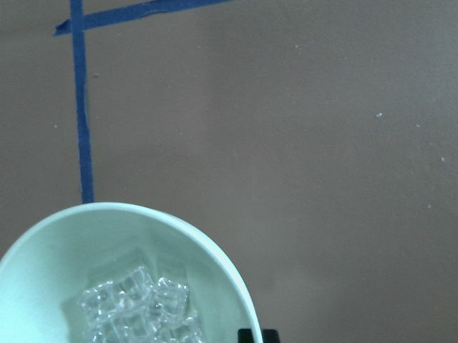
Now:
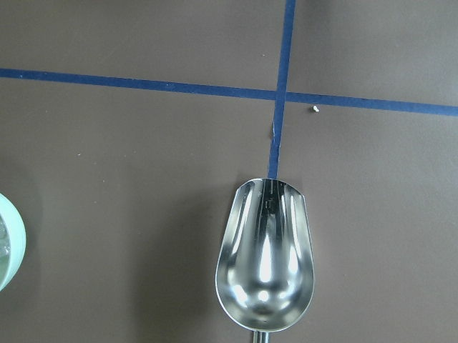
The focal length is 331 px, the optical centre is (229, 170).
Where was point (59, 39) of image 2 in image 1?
out of view
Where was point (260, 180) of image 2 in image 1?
out of view
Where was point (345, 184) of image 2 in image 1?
out of view
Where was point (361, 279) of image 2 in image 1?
out of view
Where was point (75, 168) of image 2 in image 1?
[375, 143]
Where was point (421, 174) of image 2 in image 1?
out of view
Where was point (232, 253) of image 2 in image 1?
out of view
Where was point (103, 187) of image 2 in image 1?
[444, 172]
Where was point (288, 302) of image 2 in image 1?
out of view
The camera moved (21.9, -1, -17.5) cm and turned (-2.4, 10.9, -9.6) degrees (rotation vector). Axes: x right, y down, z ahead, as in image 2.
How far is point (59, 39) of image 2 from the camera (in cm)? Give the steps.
In image 1: out of view, so can't triangulate
Depth ≈ 36.4 cm
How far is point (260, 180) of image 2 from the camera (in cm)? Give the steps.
In image 1: out of view, so can't triangulate
Depth ≈ 35.2 cm
